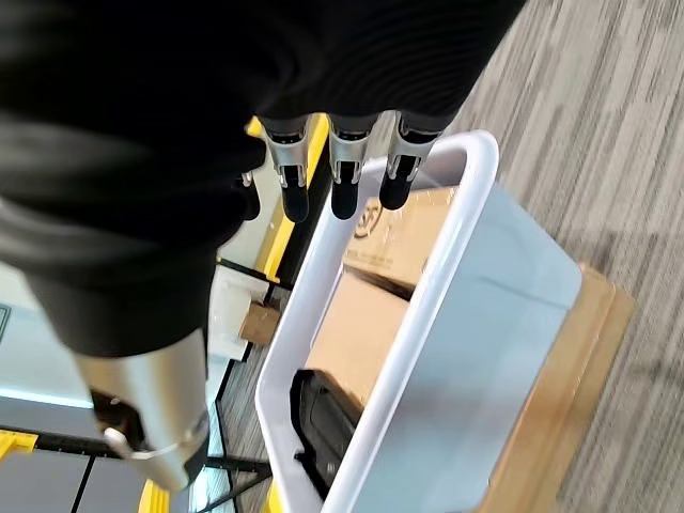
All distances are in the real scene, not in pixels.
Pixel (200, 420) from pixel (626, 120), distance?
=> Going straight from pixel (200, 420) to pixel (626, 120) covers 31.6 inches.
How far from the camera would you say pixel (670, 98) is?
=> The distance between the lens and pixel (670, 98) is 20.9 inches.
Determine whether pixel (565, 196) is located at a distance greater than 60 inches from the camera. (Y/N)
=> N.
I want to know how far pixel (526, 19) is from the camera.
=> Relative to the camera, pixel (526, 19) sits at a depth of 32.3 inches.
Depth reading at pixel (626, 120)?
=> The depth at pixel (626, 120) is 22.9 inches.
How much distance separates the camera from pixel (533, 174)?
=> The estimated depth of pixel (533, 174) from the camera is 27.8 inches.
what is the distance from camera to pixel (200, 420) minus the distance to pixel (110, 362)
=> From the viewpoint, pixel (200, 420) is farther than pixel (110, 362) by approximately 0.8 inches.
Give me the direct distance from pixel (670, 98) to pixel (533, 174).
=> In the real scene, pixel (670, 98) and pixel (533, 174) are separated by 8.9 inches, point to point.
